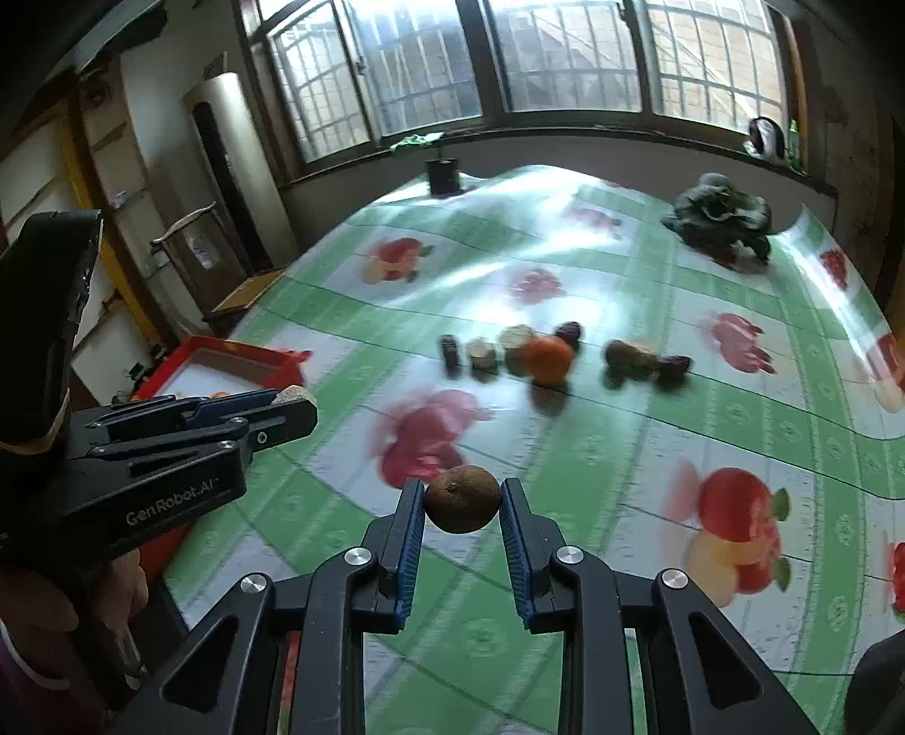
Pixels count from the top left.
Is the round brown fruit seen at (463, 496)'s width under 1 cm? no
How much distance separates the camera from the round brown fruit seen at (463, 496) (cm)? 11.4 cm
